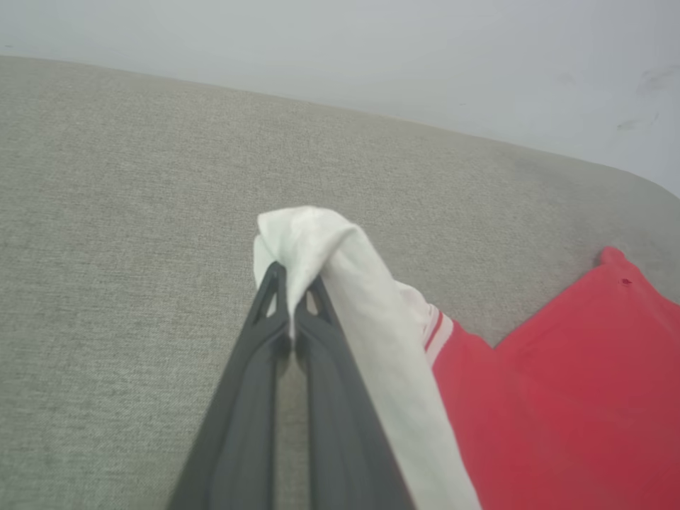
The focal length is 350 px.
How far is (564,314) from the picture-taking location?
271 mm

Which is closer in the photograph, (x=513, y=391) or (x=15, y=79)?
(x=513, y=391)

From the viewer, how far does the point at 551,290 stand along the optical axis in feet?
0.949

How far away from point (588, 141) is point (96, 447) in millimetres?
954

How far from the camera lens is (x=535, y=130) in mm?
729

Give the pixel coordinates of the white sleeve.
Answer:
(353, 284)

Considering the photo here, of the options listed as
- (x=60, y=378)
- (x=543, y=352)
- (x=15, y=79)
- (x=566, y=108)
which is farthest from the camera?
(x=566, y=108)

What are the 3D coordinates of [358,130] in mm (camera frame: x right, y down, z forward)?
(21, -143, 397)

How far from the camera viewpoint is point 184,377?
16.8cm

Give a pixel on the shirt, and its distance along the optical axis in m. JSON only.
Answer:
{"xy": [601, 396], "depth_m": 0.236}

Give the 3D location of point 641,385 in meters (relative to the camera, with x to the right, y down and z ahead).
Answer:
(0.207, 0.090, 0.252)

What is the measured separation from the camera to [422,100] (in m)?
0.641

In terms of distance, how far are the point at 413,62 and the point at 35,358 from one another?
63.5cm

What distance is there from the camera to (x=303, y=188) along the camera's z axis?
0.287 metres

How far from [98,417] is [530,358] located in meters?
0.247

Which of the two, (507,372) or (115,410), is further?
(507,372)

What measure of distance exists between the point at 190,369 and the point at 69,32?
0.601m

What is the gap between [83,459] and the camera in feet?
0.450

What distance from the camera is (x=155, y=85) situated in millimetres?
358
